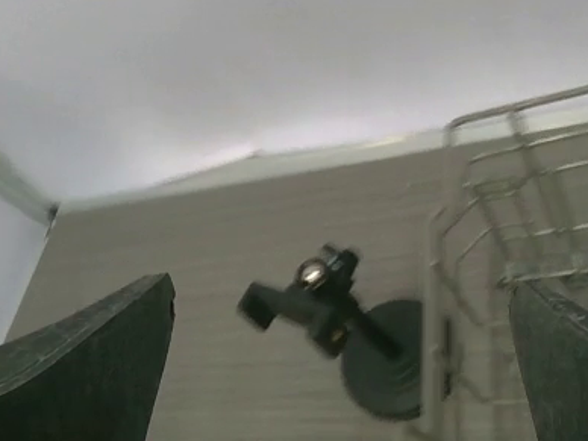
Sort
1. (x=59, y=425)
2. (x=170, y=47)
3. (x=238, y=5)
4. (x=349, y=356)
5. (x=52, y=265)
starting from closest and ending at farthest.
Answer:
(x=59, y=425)
(x=349, y=356)
(x=238, y=5)
(x=170, y=47)
(x=52, y=265)

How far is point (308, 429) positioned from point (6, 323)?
511 millimetres

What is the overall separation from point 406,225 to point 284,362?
0.187 meters

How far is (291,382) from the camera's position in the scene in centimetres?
57.6

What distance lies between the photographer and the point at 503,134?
61.7 cm

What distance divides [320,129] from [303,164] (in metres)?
0.048

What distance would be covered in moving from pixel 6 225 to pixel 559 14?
807 mm

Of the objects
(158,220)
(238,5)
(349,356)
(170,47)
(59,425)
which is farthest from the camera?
(158,220)

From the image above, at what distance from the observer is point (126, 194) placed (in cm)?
89.8

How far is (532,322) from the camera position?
127 millimetres

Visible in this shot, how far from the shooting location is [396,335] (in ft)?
1.739

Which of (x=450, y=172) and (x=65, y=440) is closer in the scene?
(x=65, y=440)

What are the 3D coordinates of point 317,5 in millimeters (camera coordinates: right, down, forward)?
(23, -208, 575)

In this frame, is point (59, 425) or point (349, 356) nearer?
point (59, 425)

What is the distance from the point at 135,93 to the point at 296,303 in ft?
1.478

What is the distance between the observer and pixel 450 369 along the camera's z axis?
504 mm

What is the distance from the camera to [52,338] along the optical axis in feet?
0.342

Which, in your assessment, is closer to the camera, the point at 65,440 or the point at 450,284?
the point at 65,440

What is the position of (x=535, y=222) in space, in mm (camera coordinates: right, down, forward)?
(227, 1, 539)

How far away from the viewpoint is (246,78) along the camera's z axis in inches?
26.78

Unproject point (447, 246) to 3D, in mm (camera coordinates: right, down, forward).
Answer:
(151, 25, 572)

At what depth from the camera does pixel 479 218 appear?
22.46 inches

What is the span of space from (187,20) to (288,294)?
36.0 centimetres
